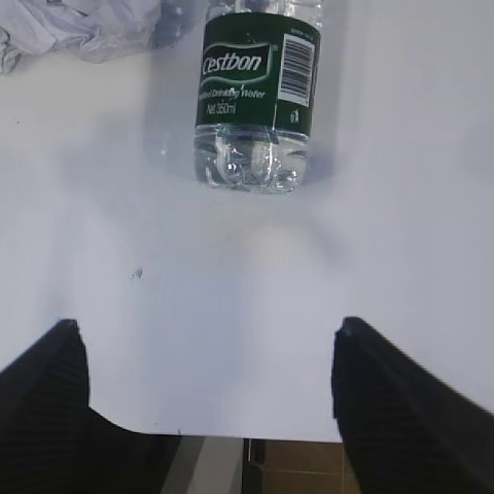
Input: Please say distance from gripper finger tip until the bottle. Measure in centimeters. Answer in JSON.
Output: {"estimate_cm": 15.5}
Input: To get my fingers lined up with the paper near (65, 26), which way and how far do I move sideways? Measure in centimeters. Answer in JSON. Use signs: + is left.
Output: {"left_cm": 7.1}
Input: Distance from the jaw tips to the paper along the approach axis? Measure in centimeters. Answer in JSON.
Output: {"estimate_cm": 19.3}
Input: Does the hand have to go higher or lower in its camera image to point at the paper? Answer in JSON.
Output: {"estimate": "up"}
